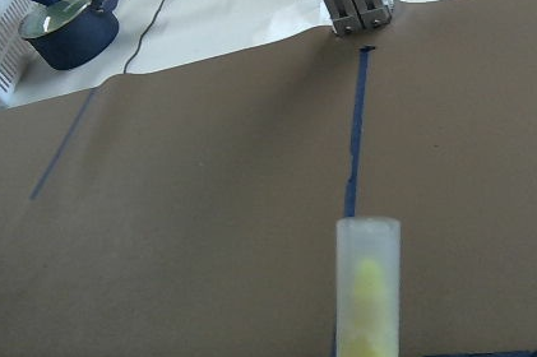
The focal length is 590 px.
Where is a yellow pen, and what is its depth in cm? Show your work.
Position in the image: (366, 239)
Endpoints: (337, 319), (398, 319)
Apparent size = 398 − 337 = 61 px
Actual size ≈ 1.5 cm
Depth = focal length × actual size ÷ apparent size = 590 × 1.5 ÷ 61 = 14.5 cm
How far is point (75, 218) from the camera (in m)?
0.624
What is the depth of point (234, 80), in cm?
69.5
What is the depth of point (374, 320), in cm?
14.2
